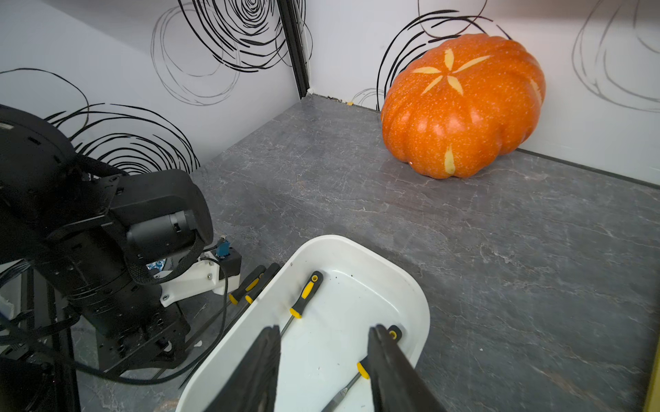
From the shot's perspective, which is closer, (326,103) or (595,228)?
(595,228)

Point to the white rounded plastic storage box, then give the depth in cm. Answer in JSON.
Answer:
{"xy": [411, 285], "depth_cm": 24.1}

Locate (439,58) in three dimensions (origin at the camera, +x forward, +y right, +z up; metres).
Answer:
(0.368, 0.186, 0.219)

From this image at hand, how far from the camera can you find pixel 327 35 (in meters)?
0.62

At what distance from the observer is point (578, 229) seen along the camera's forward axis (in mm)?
313

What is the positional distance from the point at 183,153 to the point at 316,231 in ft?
1.46

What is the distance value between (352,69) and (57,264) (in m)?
0.66

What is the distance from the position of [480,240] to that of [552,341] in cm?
12.3

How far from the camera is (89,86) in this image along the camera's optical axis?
43.8cm

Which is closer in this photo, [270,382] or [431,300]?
[270,382]

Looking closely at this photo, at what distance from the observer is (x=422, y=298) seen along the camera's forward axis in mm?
229

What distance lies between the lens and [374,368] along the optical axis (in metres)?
0.09

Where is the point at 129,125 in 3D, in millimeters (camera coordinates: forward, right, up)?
(503, -423, 161)

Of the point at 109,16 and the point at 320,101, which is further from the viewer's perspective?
the point at 320,101

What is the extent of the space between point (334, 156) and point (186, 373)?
0.42 meters

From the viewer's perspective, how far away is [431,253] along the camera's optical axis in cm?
32.8

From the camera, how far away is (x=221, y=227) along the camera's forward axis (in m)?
0.43

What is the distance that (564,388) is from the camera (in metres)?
0.22
